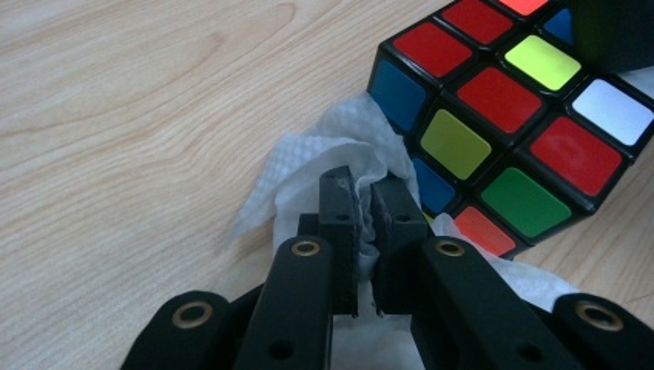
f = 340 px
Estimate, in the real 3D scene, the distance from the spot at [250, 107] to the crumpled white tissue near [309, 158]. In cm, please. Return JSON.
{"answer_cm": 5.6}
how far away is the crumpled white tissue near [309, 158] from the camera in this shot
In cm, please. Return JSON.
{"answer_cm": 9.2}
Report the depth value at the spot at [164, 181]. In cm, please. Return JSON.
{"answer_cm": 11.7}
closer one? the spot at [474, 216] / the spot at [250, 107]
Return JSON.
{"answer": "spot at [474, 216]"}
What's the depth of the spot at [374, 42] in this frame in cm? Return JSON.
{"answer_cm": 16.2}
